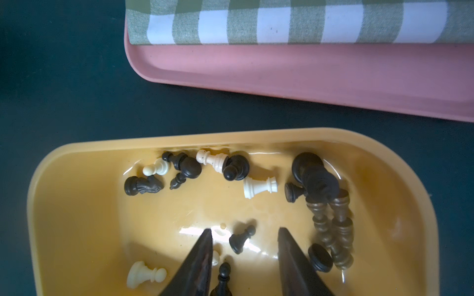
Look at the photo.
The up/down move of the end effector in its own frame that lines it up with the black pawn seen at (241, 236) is 0.049 metres down.
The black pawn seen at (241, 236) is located 0.061 metres from the end effector's fingertips.
